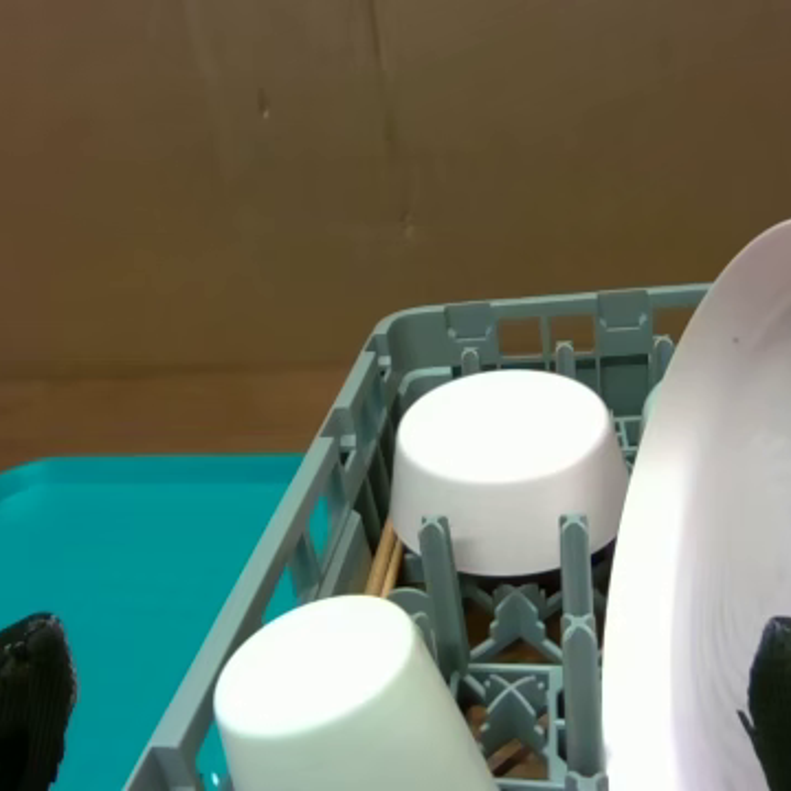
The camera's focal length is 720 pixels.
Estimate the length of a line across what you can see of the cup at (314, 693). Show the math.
Actual size ≈ 6.0 cm
Endpoints: (216, 693), (449, 693)
Apparent size = 449 - 216 = 233 px
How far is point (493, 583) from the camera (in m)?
0.316
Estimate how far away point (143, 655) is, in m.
0.357
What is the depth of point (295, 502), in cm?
28.1
